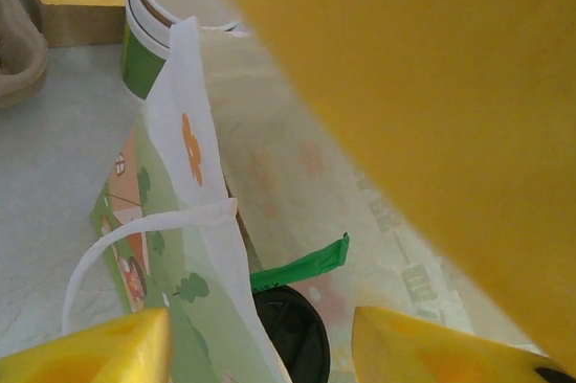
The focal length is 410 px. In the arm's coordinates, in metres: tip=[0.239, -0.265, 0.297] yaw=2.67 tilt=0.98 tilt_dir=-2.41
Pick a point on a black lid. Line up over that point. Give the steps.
Black lid: at (295, 329)
Spot straight below the gripper: (93, 352)
Gap right in the picture ≈ 0.106 m
Gap up in the picture ≈ 0.012 m
Picture right, in the arm's axes = (cos(yaw), sin(yaw)) = (cos(2.67), sin(2.67)) = (-0.891, 0.454)
Picture up, in the arm's axes = (-sin(yaw), cos(yaw)) = (-0.454, -0.891)
Move = gap right × picture right + gap up × picture up = 0.106 × (-0.891, 0.454) + 0.012 × (-0.454, -0.891) = (-0.100, 0.037) m
New position = tip + move = (0.239, -0.265) + (-0.100, 0.037) = (0.139, -0.228) m
Distance to move = √((-0.100)² + 0.037²) = 0.107 m
Lined up already (within 0.02 m)? 0.107 ≥ 0.02, so no
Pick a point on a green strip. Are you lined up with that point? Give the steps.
Green strip: at (323, 261)
Spot straight below the gripper: (93, 352)
Gap right in the picture ≈ 0.079 m
Gap up in the picture ≈ 0.039 m
Picture right, in the arm's axes = (cos(yaw), sin(yaw)) = (cos(2.67), sin(2.67)) = (-0.891, 0.454)
Picture up, in the arm's axes = (-sin(yaw), cos(yaw)) = (-0.454, -0.891)
Move = gap right × picture right + gap up × picture up = 0.079 × (-0.891, 0.454) + 0.039 × (-0.454, -0.891) = (-0.088, 0.001) m
New position = tip + move = (0.239, -0.265) + (-0.088, 0.001) = (0.151, -0.264) m
Distance to move = √((-0.088)² + 0.001²) = 0.088 m
Lined up (within 0.02 m)? 0.088 ≥ 0.02, so no
